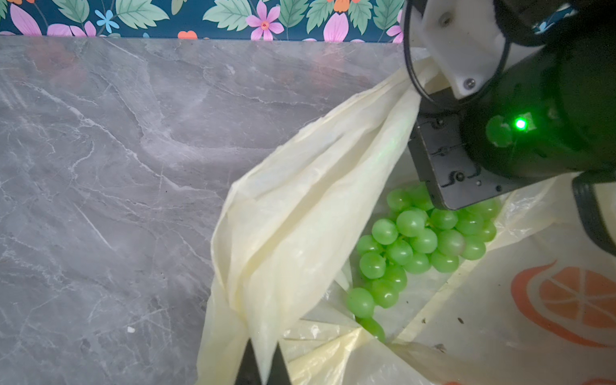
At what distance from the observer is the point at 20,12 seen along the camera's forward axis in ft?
1.161

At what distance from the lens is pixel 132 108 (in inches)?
11.84

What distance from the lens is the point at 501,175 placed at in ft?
0.536

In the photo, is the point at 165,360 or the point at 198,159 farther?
the point at 198,159

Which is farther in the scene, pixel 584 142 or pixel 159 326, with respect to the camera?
pixel 159 326

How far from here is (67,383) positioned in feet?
0.502

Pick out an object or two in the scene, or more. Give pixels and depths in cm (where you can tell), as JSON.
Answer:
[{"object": "grapes", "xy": [416, 242], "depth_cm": 20.5}, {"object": "table", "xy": [61, 163], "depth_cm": 24.1}, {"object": "bag", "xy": [295, 222]}]

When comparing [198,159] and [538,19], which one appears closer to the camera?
[538,19]

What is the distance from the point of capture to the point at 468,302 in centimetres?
22.6

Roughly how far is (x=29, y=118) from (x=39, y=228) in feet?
0.500

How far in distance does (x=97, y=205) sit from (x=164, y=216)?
0.064 m

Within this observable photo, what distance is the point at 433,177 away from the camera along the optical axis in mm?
169

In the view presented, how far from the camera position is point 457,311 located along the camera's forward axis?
0.222 metres

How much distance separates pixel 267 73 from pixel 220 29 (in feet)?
0.453

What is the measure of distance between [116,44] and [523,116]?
48.5 cm

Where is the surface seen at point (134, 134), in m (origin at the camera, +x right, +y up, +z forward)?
(-0.196, 0.061, 0.278)

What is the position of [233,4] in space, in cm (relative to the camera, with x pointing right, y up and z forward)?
(-12.0, 27.7, 41.8)

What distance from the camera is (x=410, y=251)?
0.205 metres
